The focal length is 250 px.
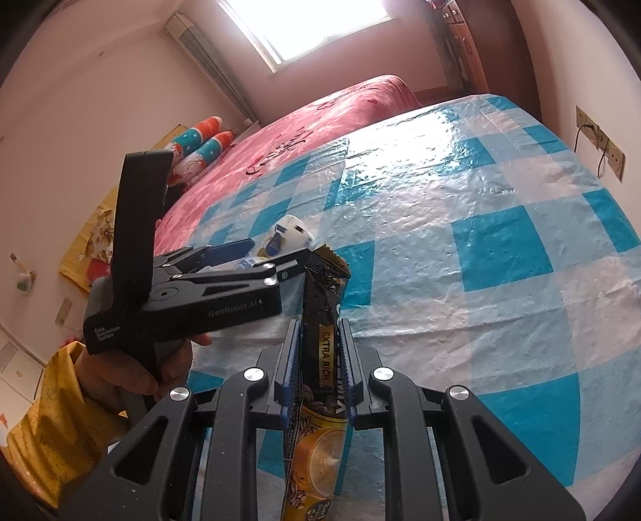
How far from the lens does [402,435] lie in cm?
5.0

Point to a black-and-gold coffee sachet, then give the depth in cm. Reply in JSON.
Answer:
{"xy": [324, 360], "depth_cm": 10.7}

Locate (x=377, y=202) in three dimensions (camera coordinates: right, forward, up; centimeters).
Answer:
(4.7, 20.2, 5.3)

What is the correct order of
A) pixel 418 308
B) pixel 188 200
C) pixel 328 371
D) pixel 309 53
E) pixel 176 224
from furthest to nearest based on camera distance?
pixel 309 53, pixel 188 200, pixel 176 224, pixel 418 308, pixel 328 371

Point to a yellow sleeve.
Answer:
[55, 427]

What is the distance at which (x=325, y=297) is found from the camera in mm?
122

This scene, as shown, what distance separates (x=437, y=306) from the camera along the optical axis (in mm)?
121

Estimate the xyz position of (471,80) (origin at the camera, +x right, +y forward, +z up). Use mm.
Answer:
(1092, 1175, 1356)

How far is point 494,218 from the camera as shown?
13.0 cm

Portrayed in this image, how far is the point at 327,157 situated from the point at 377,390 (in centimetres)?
31.7

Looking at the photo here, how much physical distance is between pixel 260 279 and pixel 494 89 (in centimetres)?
143.2

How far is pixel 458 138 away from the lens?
0.655ft

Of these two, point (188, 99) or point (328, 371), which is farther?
point (188, 99)

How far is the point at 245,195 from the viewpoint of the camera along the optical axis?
1.344 feet

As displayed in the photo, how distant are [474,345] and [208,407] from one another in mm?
115

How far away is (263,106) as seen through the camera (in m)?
2.414

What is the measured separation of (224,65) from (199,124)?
1101mm

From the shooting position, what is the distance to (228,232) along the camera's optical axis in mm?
341

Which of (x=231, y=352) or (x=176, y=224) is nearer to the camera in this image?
(x=231, y=352)
